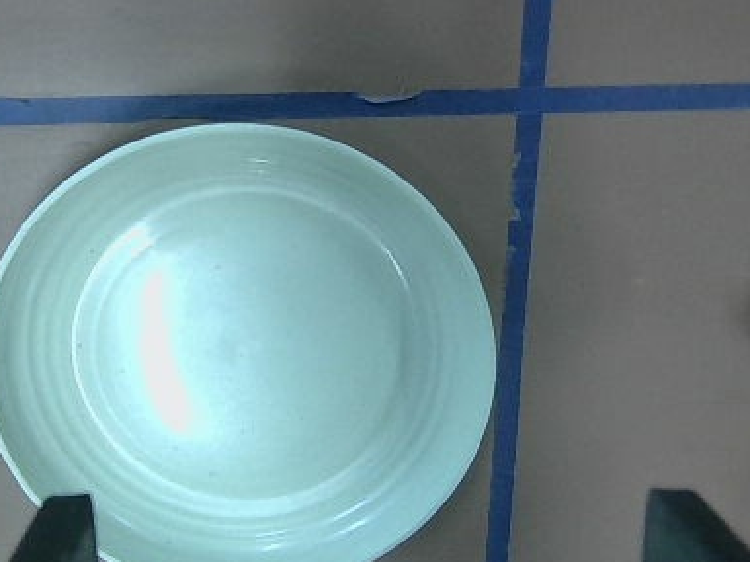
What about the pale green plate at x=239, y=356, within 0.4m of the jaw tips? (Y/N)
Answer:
Y
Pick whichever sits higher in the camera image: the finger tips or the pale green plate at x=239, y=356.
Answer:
the pale green plate at x=239, y=356
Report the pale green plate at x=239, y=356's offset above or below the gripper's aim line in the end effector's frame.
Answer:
down 0.030m
